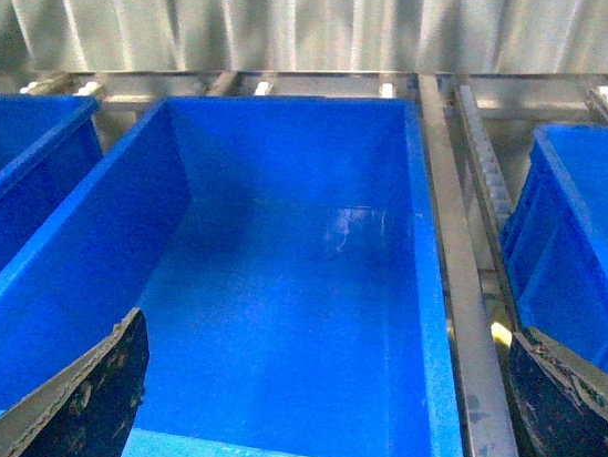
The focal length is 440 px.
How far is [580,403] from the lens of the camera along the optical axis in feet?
0.26

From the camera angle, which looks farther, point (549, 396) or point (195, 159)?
point (195, 159)

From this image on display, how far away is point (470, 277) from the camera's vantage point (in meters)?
0.48

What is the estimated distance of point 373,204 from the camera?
71.2cm

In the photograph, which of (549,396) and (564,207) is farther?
(564,207)

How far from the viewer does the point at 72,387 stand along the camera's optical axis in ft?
0.24

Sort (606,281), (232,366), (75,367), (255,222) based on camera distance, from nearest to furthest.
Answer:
1. (75,367)
2. (606,281)
3. (232,366)
4. (255,222)

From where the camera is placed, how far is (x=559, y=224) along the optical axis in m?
0.45

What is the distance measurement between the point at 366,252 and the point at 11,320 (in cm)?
43.5

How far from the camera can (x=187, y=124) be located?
676mm

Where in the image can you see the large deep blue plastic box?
(126, 268)

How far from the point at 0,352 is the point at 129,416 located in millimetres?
321

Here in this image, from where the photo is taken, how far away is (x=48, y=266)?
38.8cm

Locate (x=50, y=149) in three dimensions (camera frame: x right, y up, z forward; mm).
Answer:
(-325, 102, 556)

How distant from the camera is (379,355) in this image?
0.49 meters

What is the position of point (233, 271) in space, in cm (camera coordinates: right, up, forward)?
(-9.8, -5.9, 60.3)

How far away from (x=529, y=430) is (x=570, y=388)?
2.0cm

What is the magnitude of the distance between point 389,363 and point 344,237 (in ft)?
0.74
